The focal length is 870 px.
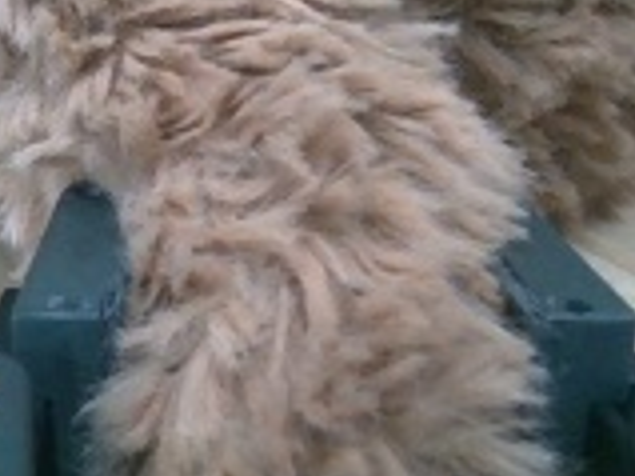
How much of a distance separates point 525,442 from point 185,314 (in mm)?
29

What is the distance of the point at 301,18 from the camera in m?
0.082

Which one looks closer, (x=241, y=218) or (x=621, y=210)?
(x=241, y=218)

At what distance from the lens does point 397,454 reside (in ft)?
0.228

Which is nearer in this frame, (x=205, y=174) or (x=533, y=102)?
(x=205, y=174)

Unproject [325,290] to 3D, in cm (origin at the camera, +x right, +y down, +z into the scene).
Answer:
(0.0, 0.4, 7.1)

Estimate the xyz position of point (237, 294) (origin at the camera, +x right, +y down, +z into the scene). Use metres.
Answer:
(-0.007, 0.005, 0.072)

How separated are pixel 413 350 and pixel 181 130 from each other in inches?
1.12

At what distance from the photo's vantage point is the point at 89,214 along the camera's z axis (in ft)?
0.272

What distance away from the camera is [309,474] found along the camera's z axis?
6.8cm

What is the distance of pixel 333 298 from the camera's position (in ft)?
0.234

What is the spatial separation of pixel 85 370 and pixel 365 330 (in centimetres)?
2.3

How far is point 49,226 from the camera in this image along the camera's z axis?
0.082 m

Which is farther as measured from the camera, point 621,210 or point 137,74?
point 621,210

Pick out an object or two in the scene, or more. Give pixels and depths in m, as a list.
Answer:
- shaggy limb [305,310]: 0.071 m

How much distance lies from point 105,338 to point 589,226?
92 millimetres

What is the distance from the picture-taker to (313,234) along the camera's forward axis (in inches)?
2.89

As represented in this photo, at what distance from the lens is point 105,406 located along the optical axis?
7.1 centimetres
